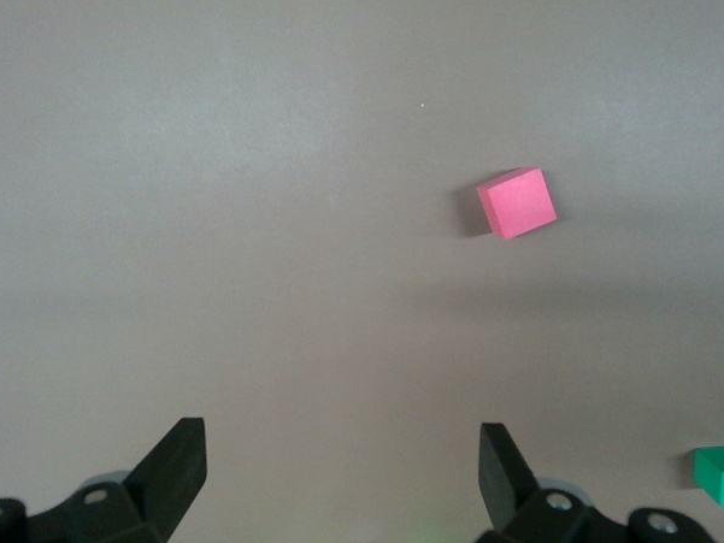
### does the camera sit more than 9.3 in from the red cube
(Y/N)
Y

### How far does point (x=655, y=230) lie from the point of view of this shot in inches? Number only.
21.5

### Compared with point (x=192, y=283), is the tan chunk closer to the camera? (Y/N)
can't see any tan chunk

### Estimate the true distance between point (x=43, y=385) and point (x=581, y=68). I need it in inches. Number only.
30.8

